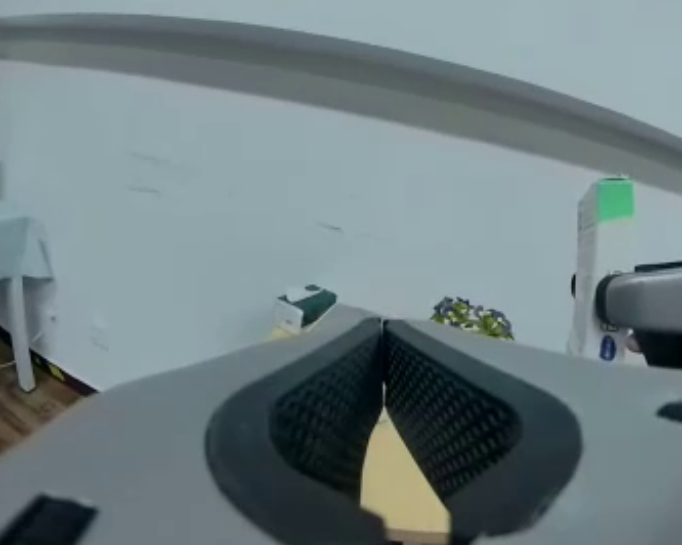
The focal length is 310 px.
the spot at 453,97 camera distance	29.3 inches
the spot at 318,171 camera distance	33.1 inches
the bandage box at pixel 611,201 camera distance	4.7 inches
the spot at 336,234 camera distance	35.1 inches
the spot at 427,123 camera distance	30.5 inches
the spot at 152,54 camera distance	30.2 inches
